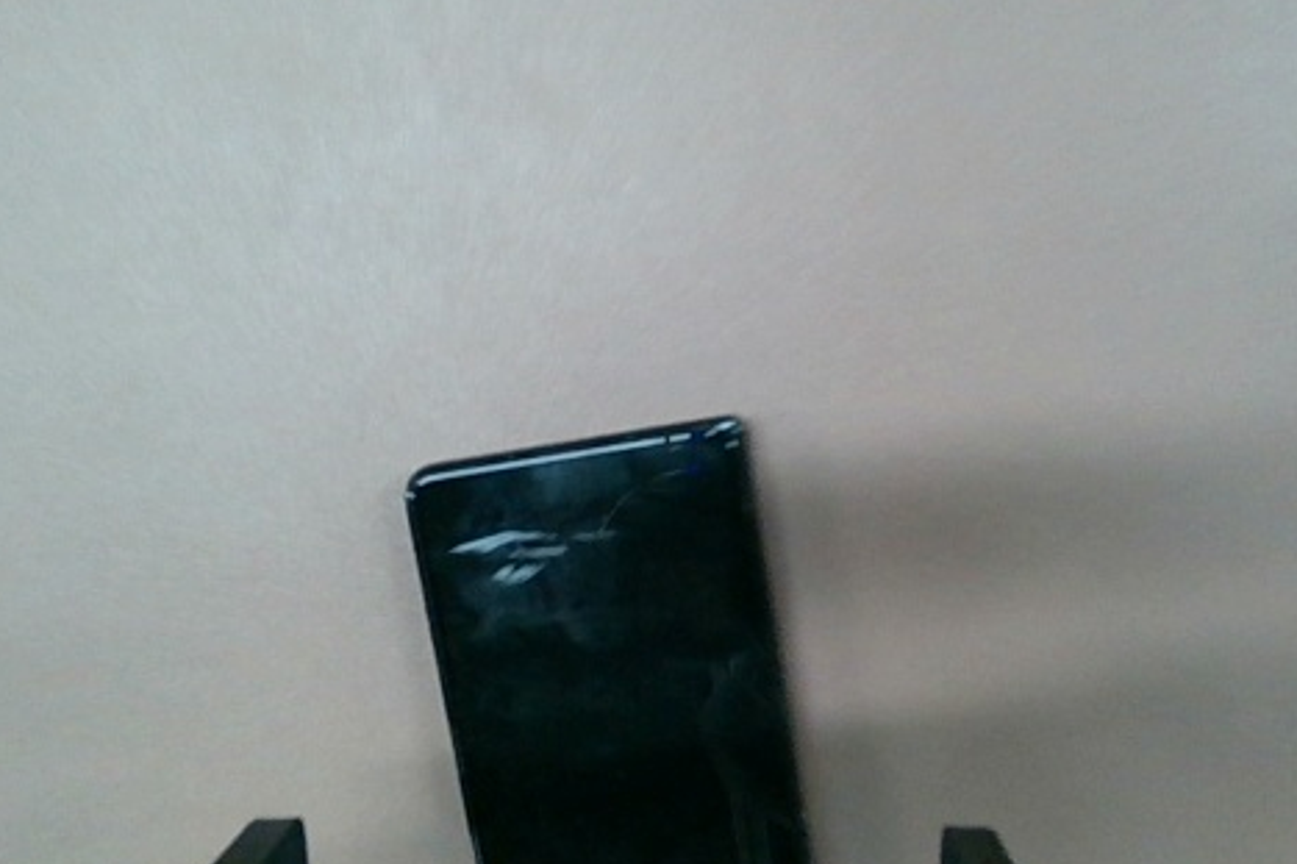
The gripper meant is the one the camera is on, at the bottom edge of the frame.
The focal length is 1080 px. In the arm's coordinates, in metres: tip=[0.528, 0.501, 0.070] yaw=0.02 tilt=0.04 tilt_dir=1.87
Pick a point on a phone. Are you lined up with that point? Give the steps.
Phone: at (631, 765)
Going straight down, the gripper lands at: (654, 713)
Offset right in the image ≈ -0.005 m
Offset up in the image ≈ -0.011 m
Image right, in the arm's axes = (cos(yaw), sin(yaw)) = (cos(0.02), sin(0.02)) = (1.000, 0.020)
Image up, in the arm's axes = (-sin(yaw), cos(yaw)) = (-0.020, 1.000)
Move = offset right * image right + offset up * image up = -0.005 * (1.000, 0.020) + (-0.011) * (-0.020, 1.000) = (-0.005, -0.011) m
New position = tip + move = (0.528, 0.501) + (-0.005, -0.011) = (0.523, 0.490) m
Distance to move = sqrt((-0.005)^2 + (-0.011)^2) = 0.012 m
Lined up (within 0.02 m)? 0.012 < 0.02, so yes
